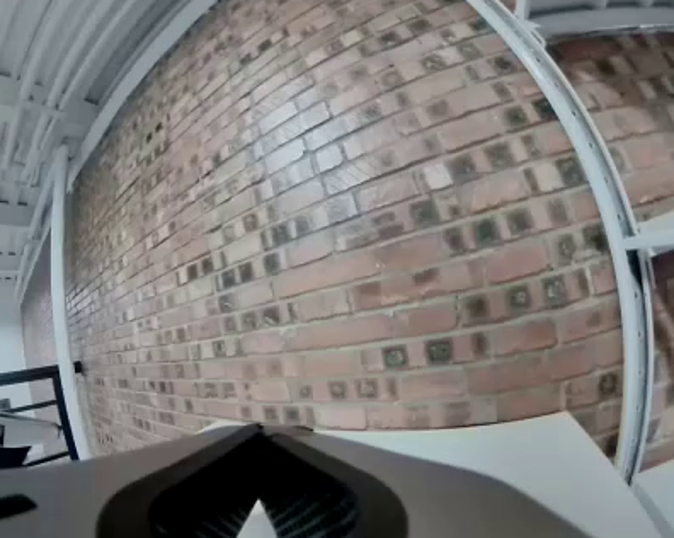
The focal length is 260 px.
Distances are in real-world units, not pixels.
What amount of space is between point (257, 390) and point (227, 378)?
10.8 centimetres

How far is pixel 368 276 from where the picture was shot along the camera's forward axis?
0.51 meters

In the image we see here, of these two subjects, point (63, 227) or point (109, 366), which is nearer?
point (109, 366)

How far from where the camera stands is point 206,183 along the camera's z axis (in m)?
0.69

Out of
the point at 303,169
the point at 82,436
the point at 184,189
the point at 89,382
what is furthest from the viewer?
the point at 89,382

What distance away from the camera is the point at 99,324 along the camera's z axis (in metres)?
0.95

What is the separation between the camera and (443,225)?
1.561 ft

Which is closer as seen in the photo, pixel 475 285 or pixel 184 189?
pixel 475 285

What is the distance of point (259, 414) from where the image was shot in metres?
0.57

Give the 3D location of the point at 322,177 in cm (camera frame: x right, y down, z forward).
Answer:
(-2.6, -20.0, 56.4)

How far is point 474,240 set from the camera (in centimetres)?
45.7

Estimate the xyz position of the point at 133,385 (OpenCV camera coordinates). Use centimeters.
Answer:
(-84.8, 49.9, 79.7)

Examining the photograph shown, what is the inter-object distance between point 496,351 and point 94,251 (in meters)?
1.72

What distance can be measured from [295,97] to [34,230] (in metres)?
3.44

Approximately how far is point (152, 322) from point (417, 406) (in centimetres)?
87.8

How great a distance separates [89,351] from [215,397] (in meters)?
1.18

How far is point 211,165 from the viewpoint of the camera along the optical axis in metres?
0.69

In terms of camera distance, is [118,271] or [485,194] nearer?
[485,194]

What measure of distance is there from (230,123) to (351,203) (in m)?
0.47

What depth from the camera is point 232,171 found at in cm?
65.9

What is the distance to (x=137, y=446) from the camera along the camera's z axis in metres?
0.78

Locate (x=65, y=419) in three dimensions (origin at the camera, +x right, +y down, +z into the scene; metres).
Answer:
(-1.681, 0.964, 0.872)

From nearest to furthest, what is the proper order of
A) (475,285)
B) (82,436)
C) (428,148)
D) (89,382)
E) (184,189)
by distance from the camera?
1. (475,285)
2. (428,148)
3. (184,189)
4. (82,436)
5. (89,382)
